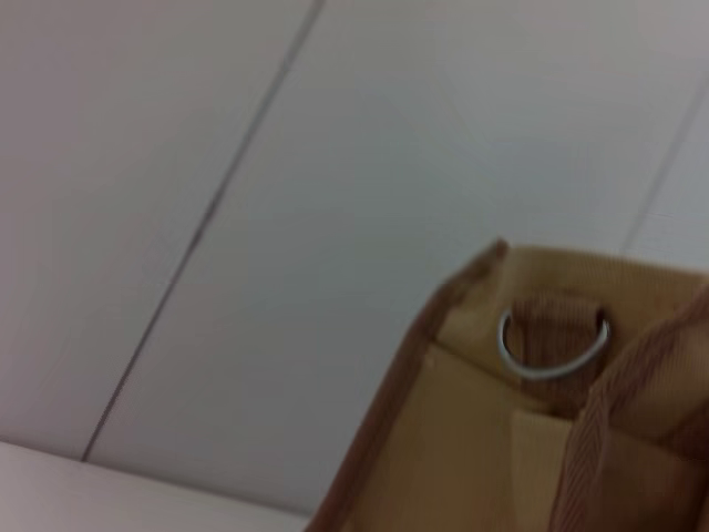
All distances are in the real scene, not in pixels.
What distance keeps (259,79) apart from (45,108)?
16.6 centimetres

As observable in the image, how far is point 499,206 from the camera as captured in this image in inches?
23.23

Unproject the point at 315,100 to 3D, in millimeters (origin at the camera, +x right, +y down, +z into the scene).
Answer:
(-26, -136, 543)

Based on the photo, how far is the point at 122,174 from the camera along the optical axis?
1.781ft

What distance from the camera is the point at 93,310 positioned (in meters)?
0.56

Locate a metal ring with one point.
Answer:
(554, 338)

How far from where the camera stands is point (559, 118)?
1.957ft

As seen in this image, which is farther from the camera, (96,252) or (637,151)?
(637,151)

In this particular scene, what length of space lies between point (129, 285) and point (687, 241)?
1.868 ft

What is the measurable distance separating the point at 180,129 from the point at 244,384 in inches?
8.59

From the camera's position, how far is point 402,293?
23.07 inches

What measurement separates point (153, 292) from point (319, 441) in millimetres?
193

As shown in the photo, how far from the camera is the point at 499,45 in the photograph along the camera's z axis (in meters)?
0.56

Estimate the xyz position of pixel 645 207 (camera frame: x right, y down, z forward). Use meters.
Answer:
(0.299, -0.062, 0.682)

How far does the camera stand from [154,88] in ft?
1.76

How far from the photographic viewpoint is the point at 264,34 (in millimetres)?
535
